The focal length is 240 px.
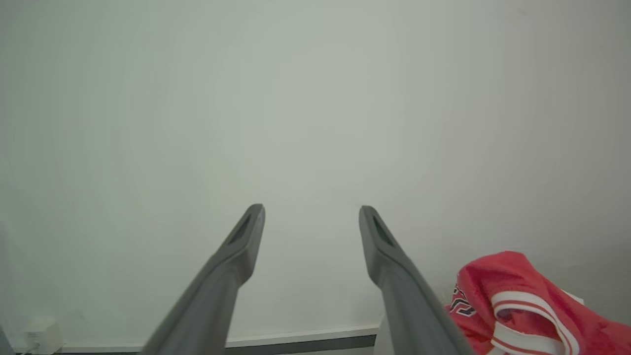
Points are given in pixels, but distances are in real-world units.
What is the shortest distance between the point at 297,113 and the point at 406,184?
12.69 inches

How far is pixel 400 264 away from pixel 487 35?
0.680m

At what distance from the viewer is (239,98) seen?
565 millimetres

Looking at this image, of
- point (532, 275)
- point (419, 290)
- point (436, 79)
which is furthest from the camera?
point (436, 79)

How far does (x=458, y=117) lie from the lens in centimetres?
55.9

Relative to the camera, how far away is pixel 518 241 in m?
0.630

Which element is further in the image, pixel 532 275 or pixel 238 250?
pixel 532 275

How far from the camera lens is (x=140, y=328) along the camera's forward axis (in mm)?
722

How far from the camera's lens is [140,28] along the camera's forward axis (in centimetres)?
53.1

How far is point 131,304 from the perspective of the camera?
0.703 m

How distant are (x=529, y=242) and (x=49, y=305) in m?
1.450

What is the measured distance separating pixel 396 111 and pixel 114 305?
3.192 ft

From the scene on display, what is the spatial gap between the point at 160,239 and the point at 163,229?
0.032 m

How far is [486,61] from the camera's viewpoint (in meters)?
0.527

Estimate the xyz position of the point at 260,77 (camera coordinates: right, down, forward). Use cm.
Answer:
(-12.8, -27.6, 55.3)

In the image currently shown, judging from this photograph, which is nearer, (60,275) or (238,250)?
(238,250)

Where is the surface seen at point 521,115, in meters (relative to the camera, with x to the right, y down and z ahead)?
(0.491, -0.193, 0.552)

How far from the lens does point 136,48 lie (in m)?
0.541

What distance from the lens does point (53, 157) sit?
0.605m

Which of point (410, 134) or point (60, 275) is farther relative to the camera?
point (60, 275)

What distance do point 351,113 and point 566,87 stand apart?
512 millimetres

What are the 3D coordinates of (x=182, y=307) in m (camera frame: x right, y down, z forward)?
(-0.035, 0.030, 0.063)

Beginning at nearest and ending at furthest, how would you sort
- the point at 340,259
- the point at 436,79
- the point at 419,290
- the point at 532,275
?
1. the point at 419,290
2. the point at 532,275
3. the point at 436,79
4. the point at 340,259
